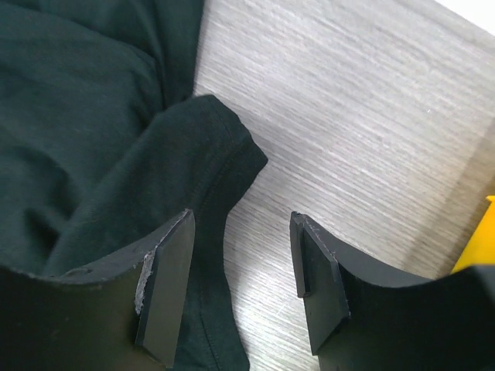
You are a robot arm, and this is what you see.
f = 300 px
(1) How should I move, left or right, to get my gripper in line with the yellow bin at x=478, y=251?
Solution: right
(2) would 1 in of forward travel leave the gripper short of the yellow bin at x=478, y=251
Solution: no
